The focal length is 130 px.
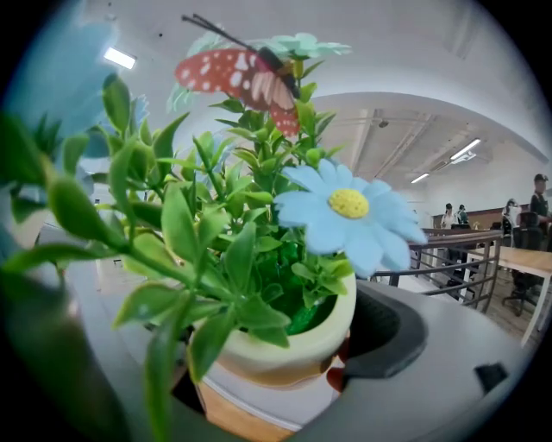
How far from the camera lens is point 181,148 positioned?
1.724 metres

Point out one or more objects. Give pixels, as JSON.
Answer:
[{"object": "cream pot", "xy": [297, 352]}, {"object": "red butterfly", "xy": [237, 73]}]
